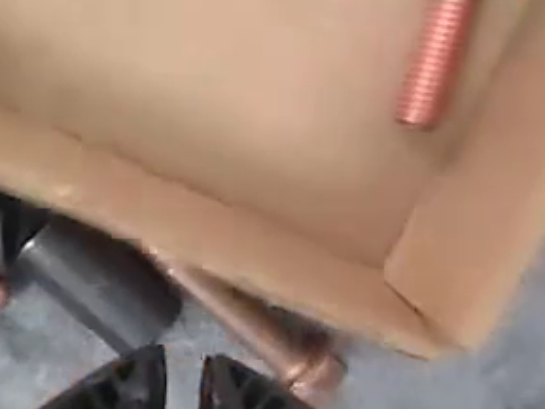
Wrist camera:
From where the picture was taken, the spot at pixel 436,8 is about 19.1 centimetres away.
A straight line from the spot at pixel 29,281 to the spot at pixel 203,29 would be 7.1 centimetres long.
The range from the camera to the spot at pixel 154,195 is 18.1 centimetres.
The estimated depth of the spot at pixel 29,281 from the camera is 20.0 centimetres.
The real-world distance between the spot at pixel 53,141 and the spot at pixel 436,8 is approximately 8.8 centimetres.
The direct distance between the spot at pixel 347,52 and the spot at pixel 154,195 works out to 5.5 centimetres.
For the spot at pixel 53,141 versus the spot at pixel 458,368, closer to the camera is the spot at pixel 53,141.
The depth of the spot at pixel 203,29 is 19.1 centimetres.
